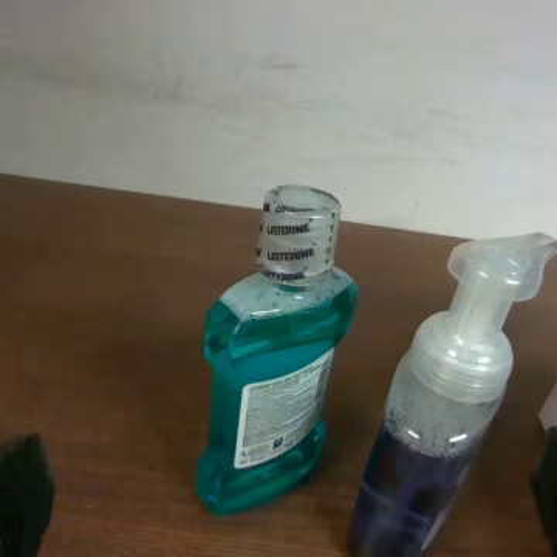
Measured along the approach axis, the fingertips are short of the teal mouthwash bottle at (277,324) by 10.6 cm.
In the left-right direction, the teal mouthwash bottle at (277,324) is displaced from the claw by 0.8 cm to the left.
